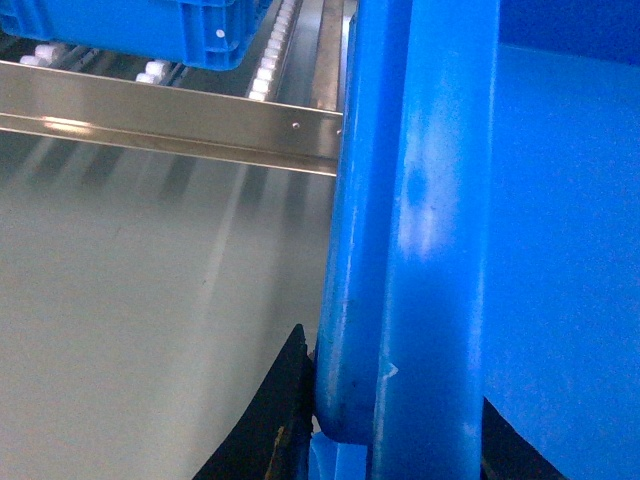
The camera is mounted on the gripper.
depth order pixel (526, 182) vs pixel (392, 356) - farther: pixel (526, 182)
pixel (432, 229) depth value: 6 cm
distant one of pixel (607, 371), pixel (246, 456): pixel (607, 371)
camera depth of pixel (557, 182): 23 cm
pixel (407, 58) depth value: 7 cm
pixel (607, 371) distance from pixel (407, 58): 22 cm
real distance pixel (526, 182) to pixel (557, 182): 2 cm
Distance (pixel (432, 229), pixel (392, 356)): 2 cm
